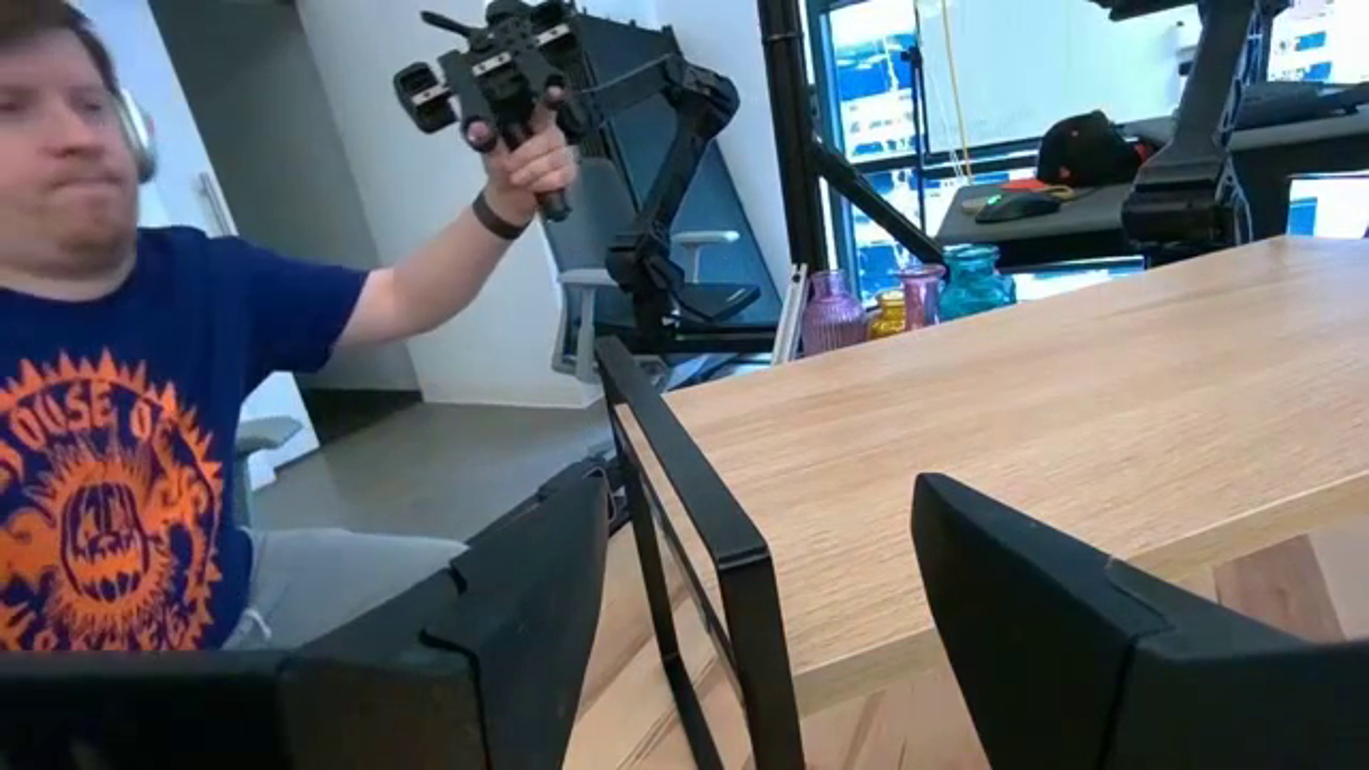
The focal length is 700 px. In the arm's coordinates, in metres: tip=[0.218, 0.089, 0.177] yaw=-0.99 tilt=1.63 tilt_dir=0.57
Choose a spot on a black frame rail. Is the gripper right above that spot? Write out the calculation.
Black frame rail: at (754, 653)
Going straight down, the gripper lands at: (802, 758)
Gap right in the image ≈ -0.006 m
Gap up in the image ≈ 0.015 m
Image right, in the arm's axes = (cos(yaw), sin(yaw)) = (cos(-0.99), sin(-0.99)) = (0.549, -0.836)
Image up, in the arm's axes = (-sin(yaw), cos(yaw)) = (0.836, 0.549)
Move = gap right × image right + gap up × image up = -0.006 × (0.549, -0.836) + 0.015 × (0.836, 0.549) = (0.009, 0.013) m
Goal = tip + move = (0.218, 0.089) + (0.009, 0.013) = (0.227, 0.102) m
Length of the move = √(0.009² + 0.013²) = 0.016 m
Lined up (within 0.02 m)? 0.016 < 0.02, so yes
